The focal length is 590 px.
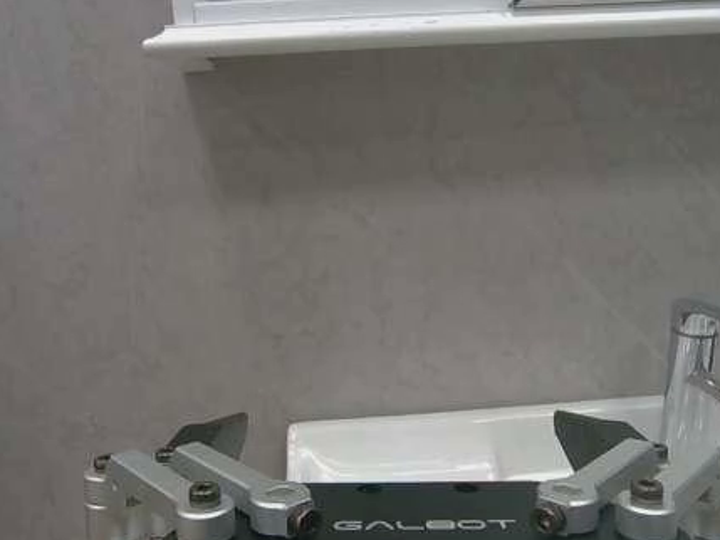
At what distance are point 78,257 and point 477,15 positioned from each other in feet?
1.431

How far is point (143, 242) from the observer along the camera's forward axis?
578 mm

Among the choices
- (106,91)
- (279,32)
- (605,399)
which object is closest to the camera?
(279,32)

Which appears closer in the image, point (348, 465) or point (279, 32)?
point (279, 32)

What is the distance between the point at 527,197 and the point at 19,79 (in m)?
0.508

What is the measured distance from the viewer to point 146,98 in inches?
21.76

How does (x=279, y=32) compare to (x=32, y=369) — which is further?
(x=32, y=369)

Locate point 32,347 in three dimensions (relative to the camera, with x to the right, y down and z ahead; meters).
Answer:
(-0.337, 0.080, 0.591)

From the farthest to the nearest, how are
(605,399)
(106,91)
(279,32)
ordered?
(605,399) → (106,91) → (279,32)

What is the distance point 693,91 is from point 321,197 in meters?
0.389

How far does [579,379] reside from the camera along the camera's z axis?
0.637 metres

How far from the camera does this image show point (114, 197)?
56.8 centimetres

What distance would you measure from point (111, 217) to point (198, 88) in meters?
0.154

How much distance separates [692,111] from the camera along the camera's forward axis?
590 mm

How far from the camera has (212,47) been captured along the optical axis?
45.8 centimetres

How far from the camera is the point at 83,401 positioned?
605 mm

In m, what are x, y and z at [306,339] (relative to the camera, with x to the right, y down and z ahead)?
(-0.056, 0.072, 0.606)

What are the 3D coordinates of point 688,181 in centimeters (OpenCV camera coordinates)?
(33.9, -9.1, 60.4)

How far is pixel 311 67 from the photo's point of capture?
1.826 ft

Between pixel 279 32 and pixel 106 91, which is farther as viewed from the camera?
pixel 106 91

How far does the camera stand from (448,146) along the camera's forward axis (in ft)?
1.901

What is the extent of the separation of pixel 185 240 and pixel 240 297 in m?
0.079

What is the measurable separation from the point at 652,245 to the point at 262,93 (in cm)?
42.9
